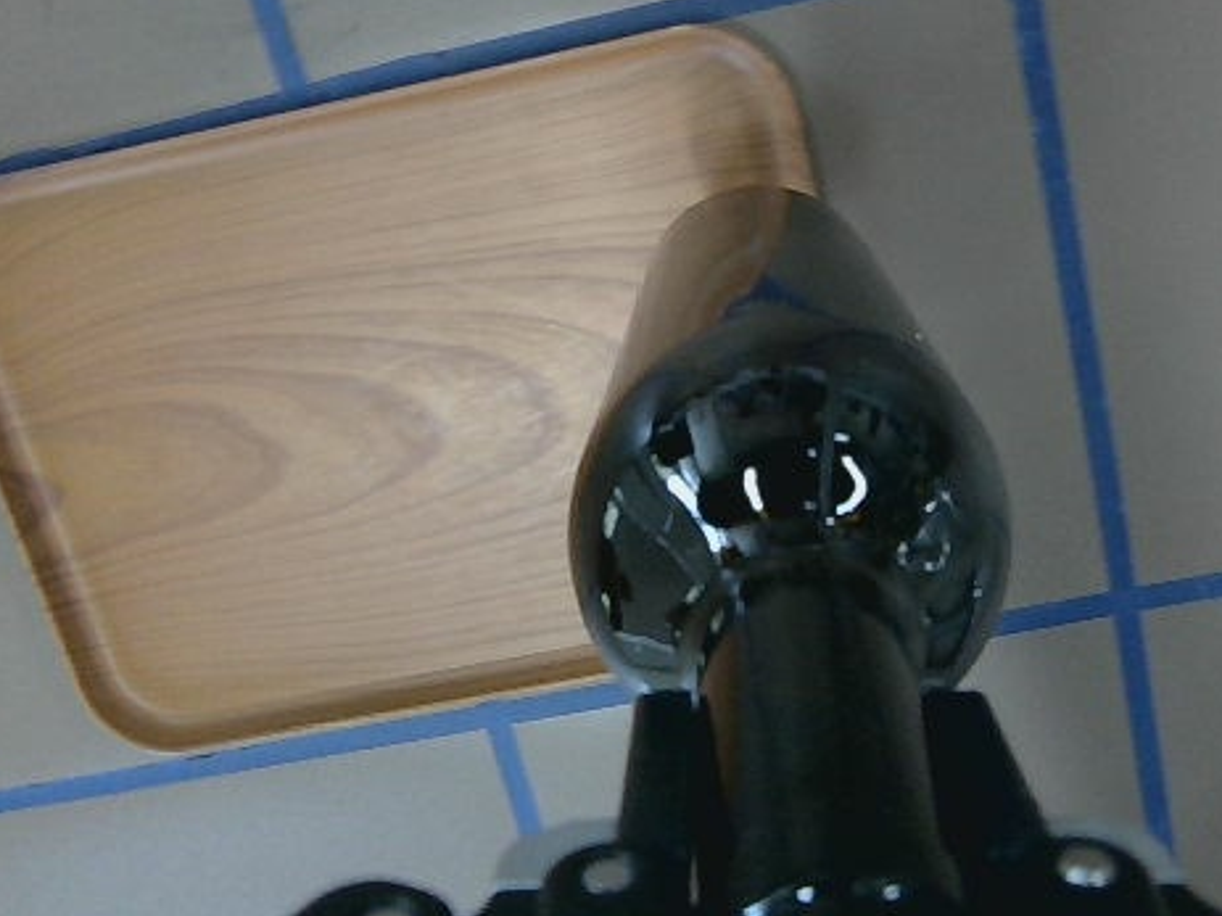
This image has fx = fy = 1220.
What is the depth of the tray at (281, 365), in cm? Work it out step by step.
Real size ≈ 22.9 cm
Edge pixels: (338, 103), (469, 701)
Apparent size = √((469 - 338)² + (701 - 103)²) = 612 px
Distance from the camera = focal length · real size / apparent size = 1220 · 22.9 / 612 = 45.7 cm
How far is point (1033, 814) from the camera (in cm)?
12.8
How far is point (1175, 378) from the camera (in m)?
0.431
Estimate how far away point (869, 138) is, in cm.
41.1
